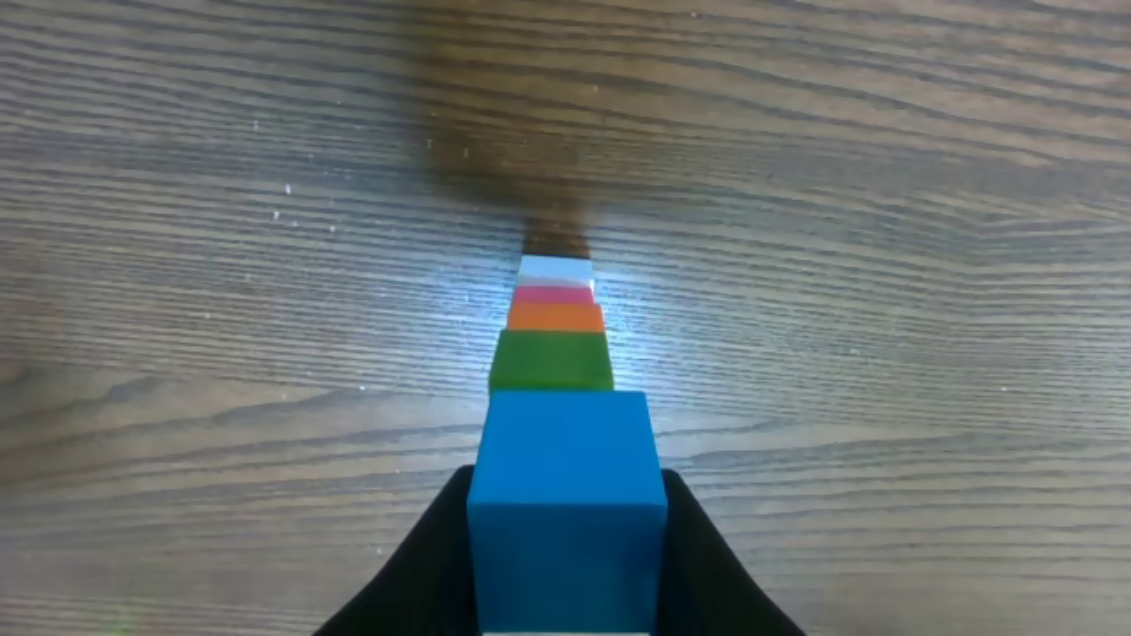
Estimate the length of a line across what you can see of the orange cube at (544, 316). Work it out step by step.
Actual span ≈ 2.5 cm
Edges: (509, 316), (601, 318)
Span in the image = √((601 − 509)² + (318 − 316)²) = 92 px
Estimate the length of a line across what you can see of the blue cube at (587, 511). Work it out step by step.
Actual span ≈ 2.6 cm
Edges: (469, 511), (665, 511)
Span in the image = 665 − 469 = 196 px
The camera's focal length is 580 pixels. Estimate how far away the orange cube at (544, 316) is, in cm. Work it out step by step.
Depth = focal length × actual span ÷ span in the image = 580 × 2.5 ÷ 92 = 15.8 cm
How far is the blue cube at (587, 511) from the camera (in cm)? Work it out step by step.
Depth = focal length × actual span ÷ span in the image = 580 × 2.6 ÷ 196 = 7.7 cm
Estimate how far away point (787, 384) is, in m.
0.234
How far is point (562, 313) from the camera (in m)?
0.159
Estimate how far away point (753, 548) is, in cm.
26.3
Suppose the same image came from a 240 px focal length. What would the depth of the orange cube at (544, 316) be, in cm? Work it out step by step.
Depth = focal length × actual span ÷ span in the image = 240 × 2.5 ÷ 92 = 6.5 cm
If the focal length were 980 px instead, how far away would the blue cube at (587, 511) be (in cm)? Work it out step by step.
Depth = focal length × actual span ÷ span in the image = 980 × 2.6 ÷ 196 = 13.0 cm
